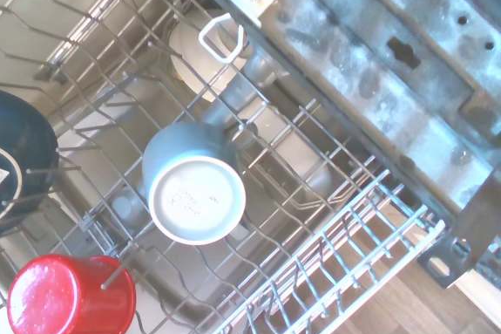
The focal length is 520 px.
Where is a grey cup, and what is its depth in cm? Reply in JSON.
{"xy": [194, 193], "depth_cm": 42.7}
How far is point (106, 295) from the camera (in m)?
0.471
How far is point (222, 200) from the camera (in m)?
0.432
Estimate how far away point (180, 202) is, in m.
0.428
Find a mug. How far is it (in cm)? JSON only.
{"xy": [70, 301], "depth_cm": 43.7}
